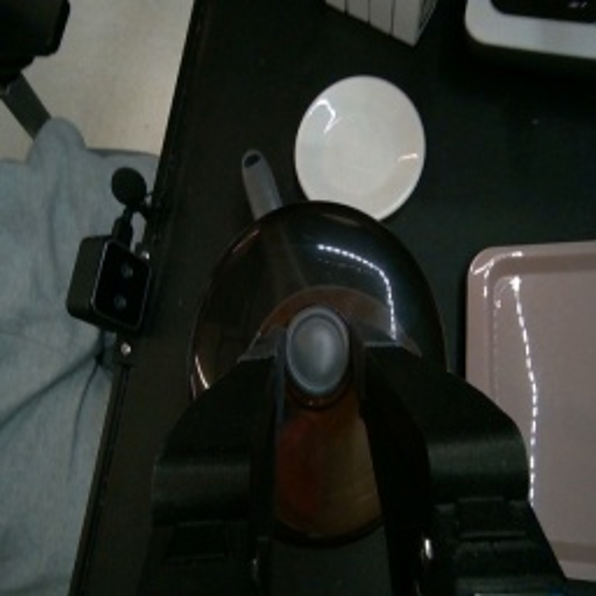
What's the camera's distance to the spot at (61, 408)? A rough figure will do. 43 centimetres.
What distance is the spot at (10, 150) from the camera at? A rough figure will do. 122 centimetres.
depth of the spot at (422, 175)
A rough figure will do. It's about 29 centimetres away.
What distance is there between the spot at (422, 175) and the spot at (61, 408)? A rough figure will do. About 44 centimetres, straight-line.
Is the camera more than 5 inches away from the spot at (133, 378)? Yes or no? yes
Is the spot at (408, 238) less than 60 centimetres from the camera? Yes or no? yes
